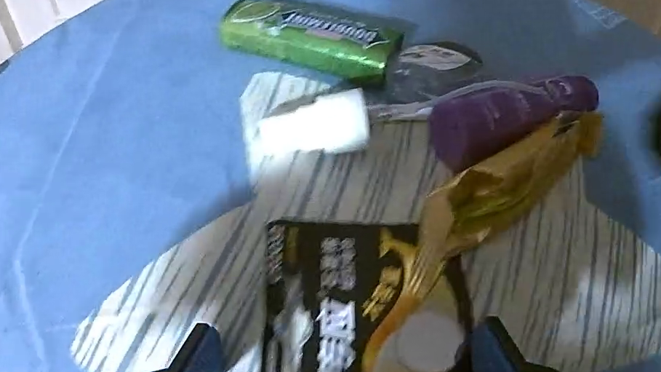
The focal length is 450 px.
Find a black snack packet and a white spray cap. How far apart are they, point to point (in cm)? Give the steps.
Black snack packet: at (334, 279), depth ~ 13.3 cm
White spray cap: at (334, 124), depth ~ 14.9 cm
Difference across the image ~ 5.0 cm
Depth difference = 14.9 - 13.3 = 1.6 cm
Total distance = sqrt(difference across the image**2 + depth difference**2) = sqrt(5.0**2 + 1.6**2) = 5.2 cm
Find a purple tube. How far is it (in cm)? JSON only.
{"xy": [475, 124], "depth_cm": 14.7}
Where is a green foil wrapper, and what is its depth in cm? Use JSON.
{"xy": [286, 30], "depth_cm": 17.9}
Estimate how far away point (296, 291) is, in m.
0.131
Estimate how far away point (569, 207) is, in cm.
15.5
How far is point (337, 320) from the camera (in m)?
0.126
